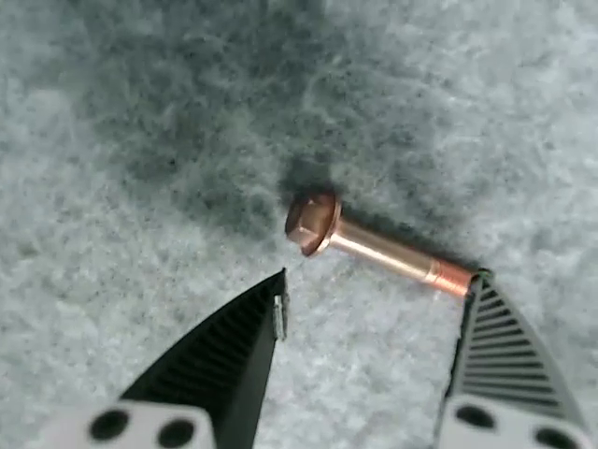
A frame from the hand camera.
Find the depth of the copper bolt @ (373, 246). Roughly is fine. Approximately 131mm.
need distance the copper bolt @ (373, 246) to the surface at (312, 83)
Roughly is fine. Approximately 52mm.
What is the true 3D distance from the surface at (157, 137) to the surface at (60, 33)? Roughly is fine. Approximately 34mm.
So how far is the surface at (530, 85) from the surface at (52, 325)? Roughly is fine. Approximately 165mm.
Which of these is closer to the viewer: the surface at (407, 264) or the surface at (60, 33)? The surface at (60, 33).
